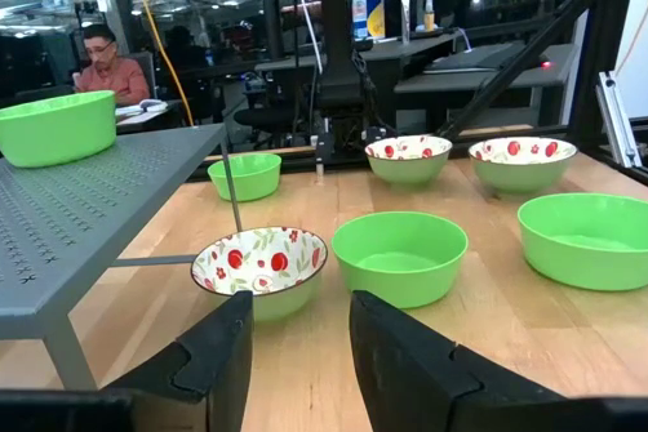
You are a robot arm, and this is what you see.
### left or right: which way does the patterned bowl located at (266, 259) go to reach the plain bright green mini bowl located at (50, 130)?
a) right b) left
b) left

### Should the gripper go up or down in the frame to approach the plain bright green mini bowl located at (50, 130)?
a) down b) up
b) up

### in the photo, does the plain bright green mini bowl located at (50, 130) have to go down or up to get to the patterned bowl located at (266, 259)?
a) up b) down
b) down

